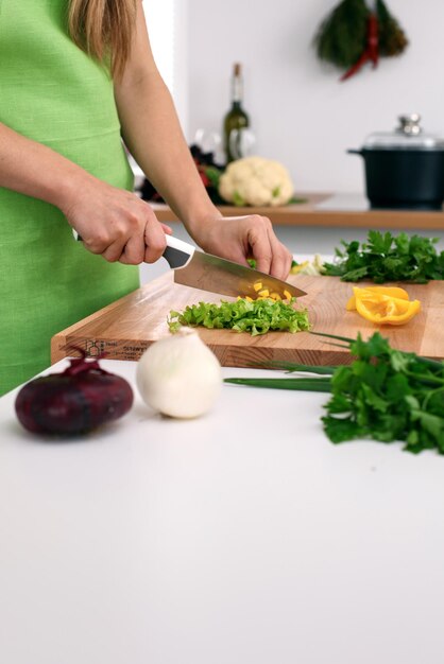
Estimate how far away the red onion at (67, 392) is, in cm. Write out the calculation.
Edges: (33, 434), (108, 371)
Actual span ≈ 8.2 cm
Apparent span = √((108 - 33)² + (434 - 371)²) = 98 px
Focal length ≈ 950 px
Distance from the camera = focal length · actual span / apparent span = 950 · 8.2 / 98 = 79.5 cm
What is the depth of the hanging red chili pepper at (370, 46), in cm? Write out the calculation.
Edges: (374, 13), (343, 81)
Actual span ≈ 26.8 cm
Apparent span = √((374 - 343)² + (81 - 13)²) = 75 px
Distance from the camera = focal length · actual span / apparent span = 950 · 26.8 / 75 = 339.5 cm
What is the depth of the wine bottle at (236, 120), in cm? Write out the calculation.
Edges: (236, 63), (236, 160)
Actual span ≈ 36.6 cm
Apparent span = 160 - 63 = 97 px
Distance from the camera = focal length · actual span / apparent span = 950 · 36.6 / 97 = 358.5 cm
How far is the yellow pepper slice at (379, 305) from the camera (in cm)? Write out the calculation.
Edges: (347, 304), (420, 307)
Actual span ≈ 9.4 cm
Apparent span = √((420 - 347)² + (307 - 304)²) = 73 px
Distance from the camera = focal length · actual span / apparent span = 950 · 9.4 / 73 = 122.3 cm
